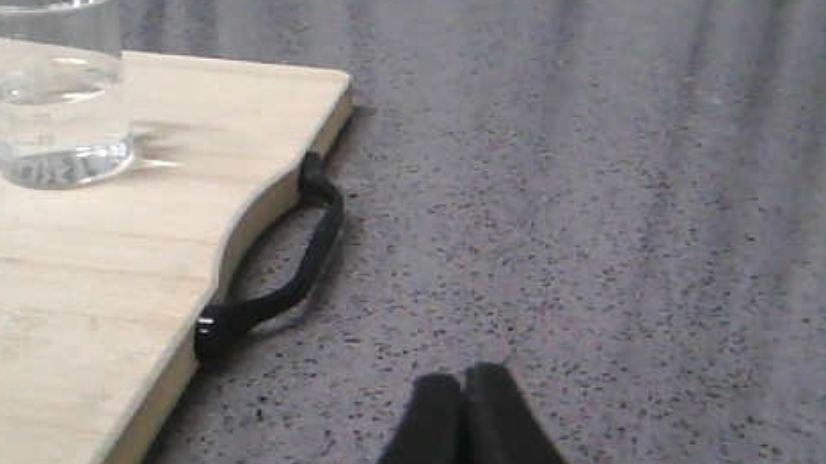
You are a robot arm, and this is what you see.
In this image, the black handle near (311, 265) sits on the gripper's left.
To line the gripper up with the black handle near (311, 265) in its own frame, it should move 0.05 m left and 0.04 m down.
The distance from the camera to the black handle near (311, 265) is 0.26 m.
